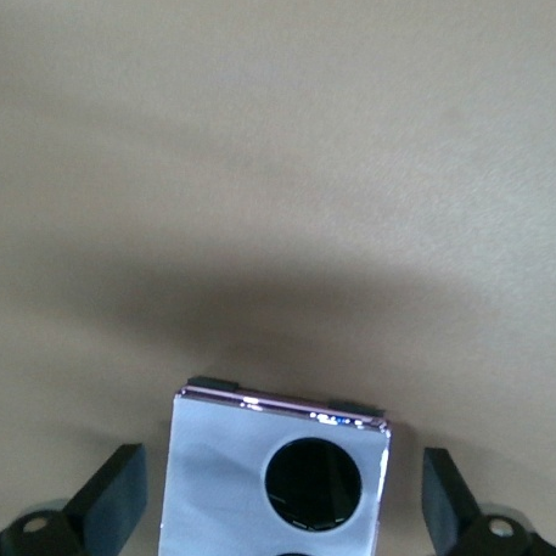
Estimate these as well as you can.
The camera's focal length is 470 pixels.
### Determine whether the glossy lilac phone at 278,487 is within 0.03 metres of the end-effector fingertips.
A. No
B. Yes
B.

